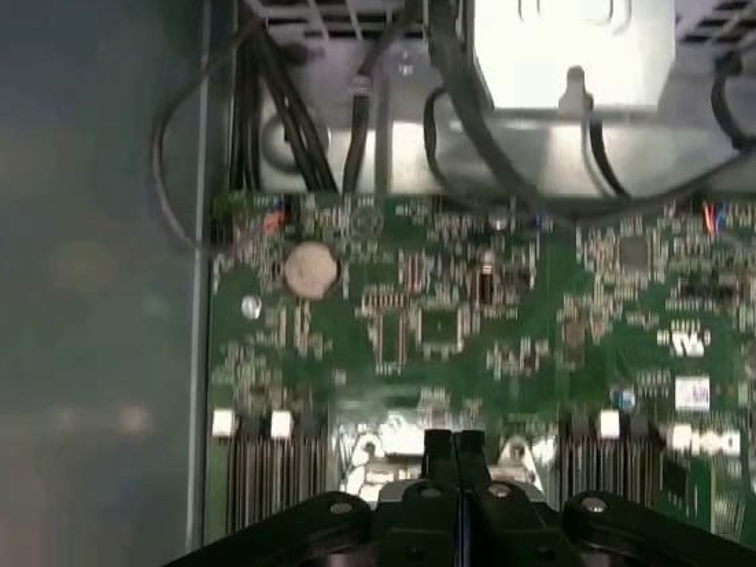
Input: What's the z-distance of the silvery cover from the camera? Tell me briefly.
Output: 203 mm, roughly.
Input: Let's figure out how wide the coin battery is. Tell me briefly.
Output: The coin battery: about 21 mm.
